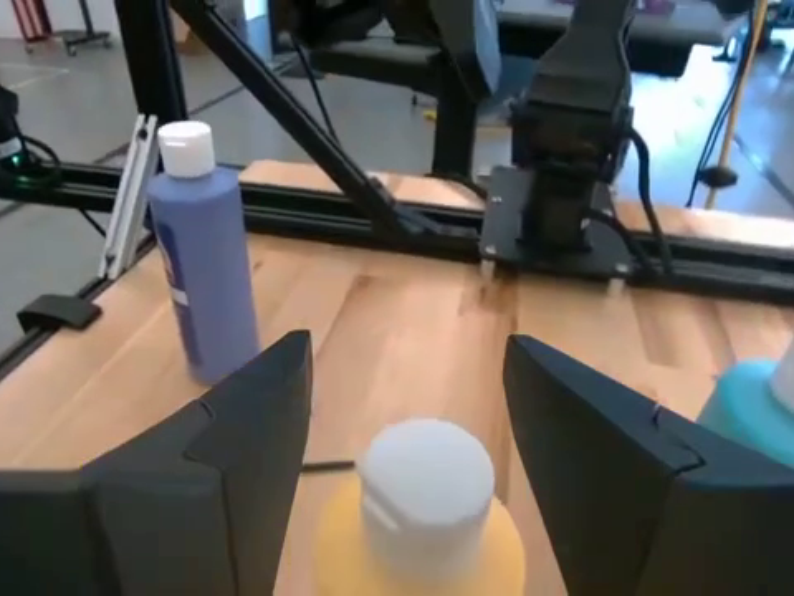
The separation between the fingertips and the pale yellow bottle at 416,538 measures 28 millimetres.
